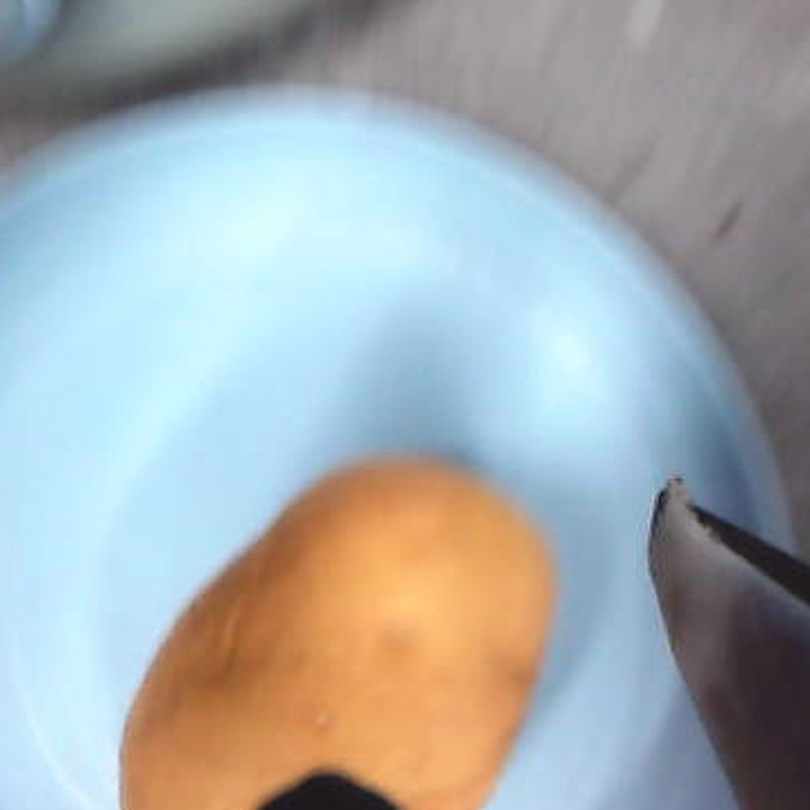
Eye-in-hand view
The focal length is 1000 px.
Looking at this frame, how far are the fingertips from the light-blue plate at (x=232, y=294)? 4.2 inches.
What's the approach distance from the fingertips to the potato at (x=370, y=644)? 0.5 inches.
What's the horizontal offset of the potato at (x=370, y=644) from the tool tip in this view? Right 0.4 inches.
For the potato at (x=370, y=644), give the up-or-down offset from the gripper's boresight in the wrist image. Down 1.2 inches.
